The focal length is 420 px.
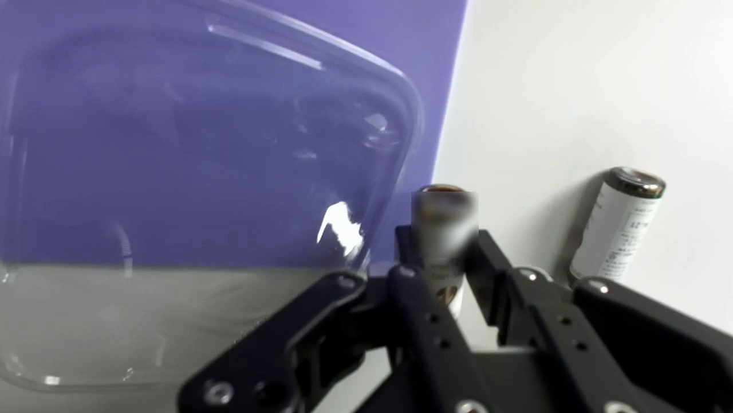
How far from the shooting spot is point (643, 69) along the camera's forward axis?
18.5cm

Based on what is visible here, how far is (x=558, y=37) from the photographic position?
0.174m

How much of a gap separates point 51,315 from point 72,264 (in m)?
0.034

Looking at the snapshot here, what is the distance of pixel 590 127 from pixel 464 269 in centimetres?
9.4

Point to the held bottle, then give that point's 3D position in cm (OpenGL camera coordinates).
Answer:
(453, 287), at (3.4, -3.2, -17.1)

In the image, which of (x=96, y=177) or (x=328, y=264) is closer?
(x=96, y=177)

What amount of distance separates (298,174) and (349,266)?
2.23 inches

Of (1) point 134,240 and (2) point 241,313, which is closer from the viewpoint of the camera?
(1) point 134,240

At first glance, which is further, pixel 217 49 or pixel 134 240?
pixel 134 240

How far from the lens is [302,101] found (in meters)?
0.172

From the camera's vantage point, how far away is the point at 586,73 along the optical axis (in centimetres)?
18.3

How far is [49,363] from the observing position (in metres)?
0.220

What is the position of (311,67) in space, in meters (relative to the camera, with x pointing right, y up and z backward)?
(-0.022, 0.056, -0.167)

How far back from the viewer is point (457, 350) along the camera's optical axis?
87 mm

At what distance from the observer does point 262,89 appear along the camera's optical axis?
16.8 centimetres

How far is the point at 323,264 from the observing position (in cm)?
21.1

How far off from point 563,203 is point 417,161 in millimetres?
82

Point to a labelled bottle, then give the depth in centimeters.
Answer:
(618, 235), 20.4 centimeters

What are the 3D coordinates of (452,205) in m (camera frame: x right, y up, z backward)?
(0.031, 0.001, -0.158)
